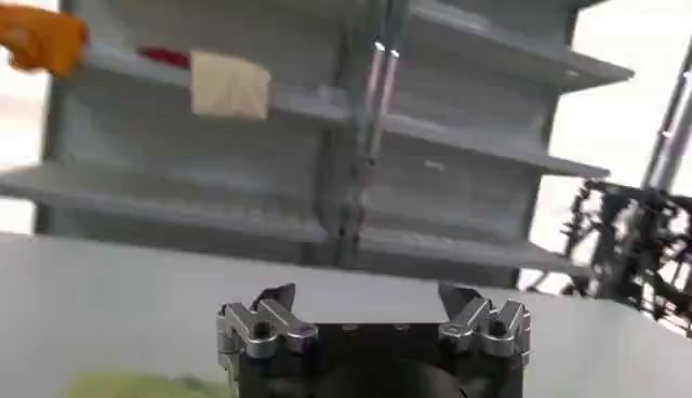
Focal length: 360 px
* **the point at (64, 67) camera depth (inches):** 33
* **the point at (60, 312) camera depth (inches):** 13
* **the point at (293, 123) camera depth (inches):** 53
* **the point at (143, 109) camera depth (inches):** 48
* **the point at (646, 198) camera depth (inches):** 46
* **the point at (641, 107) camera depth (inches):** 66
